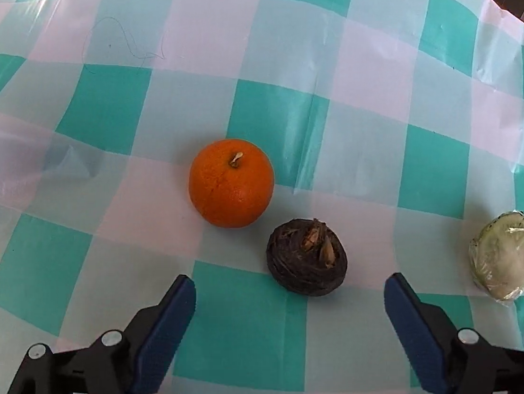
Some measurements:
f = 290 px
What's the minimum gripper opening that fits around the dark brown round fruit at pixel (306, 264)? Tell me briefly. The dark brown round fruit at pixel (306, 264) has a width of 3.8 centimetres.
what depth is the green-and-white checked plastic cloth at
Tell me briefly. Measured from the camera, the green-and-white checked plastic cloth is 16.6 centimetres away.
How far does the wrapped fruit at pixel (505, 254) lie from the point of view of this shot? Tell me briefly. The wrapped fruit at pixel (505, 254) is at a depth of 14.6 centimetres.
